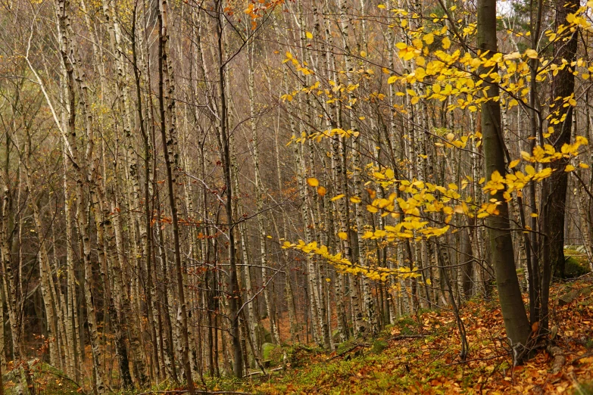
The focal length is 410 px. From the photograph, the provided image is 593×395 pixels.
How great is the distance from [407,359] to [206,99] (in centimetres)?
424

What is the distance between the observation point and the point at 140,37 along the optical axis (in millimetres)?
9156

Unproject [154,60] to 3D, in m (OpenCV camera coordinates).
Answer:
(-4.54, -4.39, 13.05)

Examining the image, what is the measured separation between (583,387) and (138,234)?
966 cm

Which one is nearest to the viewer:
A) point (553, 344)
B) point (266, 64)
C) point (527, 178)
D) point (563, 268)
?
point (527, 178)

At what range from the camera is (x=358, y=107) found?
741 centimetres

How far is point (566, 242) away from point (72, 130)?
64.1 ft

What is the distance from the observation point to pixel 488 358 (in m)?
3.69

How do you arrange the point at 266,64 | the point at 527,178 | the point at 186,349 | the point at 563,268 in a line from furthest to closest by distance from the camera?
the point at 266,64
the point at 563,268
the point at 186,349
the point at 527,178

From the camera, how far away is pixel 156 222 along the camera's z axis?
560cm

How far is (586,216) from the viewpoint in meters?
5.75

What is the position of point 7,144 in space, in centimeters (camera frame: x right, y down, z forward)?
(-619, -114, 877)

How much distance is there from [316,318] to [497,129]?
10232 mm

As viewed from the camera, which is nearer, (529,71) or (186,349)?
(529,71)

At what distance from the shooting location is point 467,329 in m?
5.54

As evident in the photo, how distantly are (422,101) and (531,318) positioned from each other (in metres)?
4.86

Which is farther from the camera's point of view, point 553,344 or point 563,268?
point 563,268

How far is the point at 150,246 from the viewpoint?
16.3 ft

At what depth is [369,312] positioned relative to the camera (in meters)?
6.79

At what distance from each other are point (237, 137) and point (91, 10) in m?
8.86

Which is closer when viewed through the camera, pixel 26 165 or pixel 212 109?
pixel 212 109

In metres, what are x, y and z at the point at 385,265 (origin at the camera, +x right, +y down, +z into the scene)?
(2.10, 1.63, 9.70)

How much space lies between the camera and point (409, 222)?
2672 millimetres
